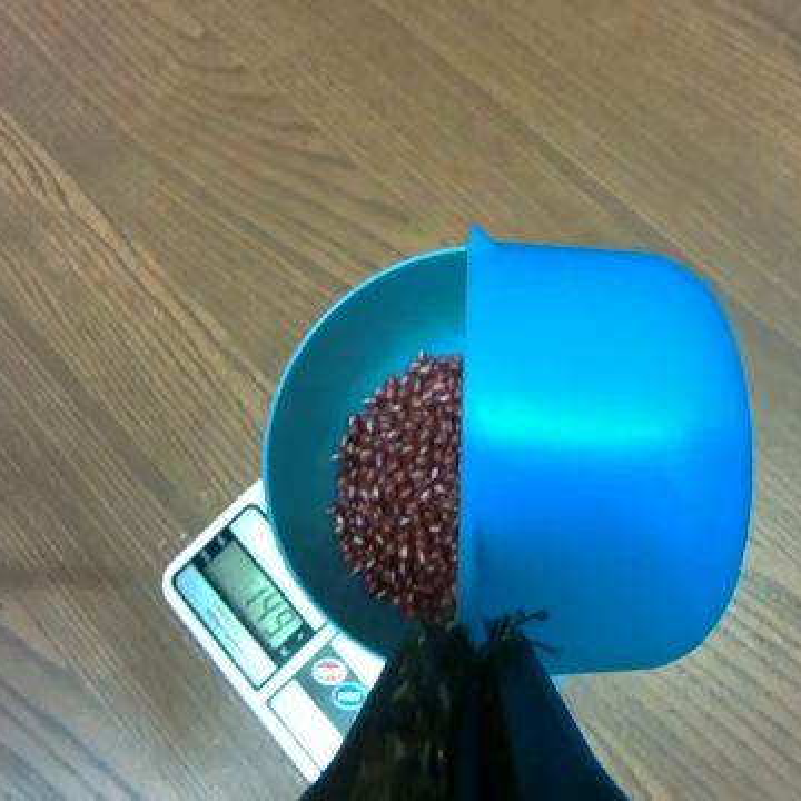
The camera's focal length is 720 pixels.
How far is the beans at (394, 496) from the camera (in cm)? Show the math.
Real size ≈ 10.1 cm
Opposite edges: (391, 604), (398, 375)
Size in the image = √((398 - 391)² + (604 - 375)²) = 229 px
Distance = focal length × real size / size in the image = 720 × 10.1 / 229 = 31.8 cm
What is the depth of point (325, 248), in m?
0.405
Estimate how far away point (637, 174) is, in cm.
41.7
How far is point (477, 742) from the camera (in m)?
0.072
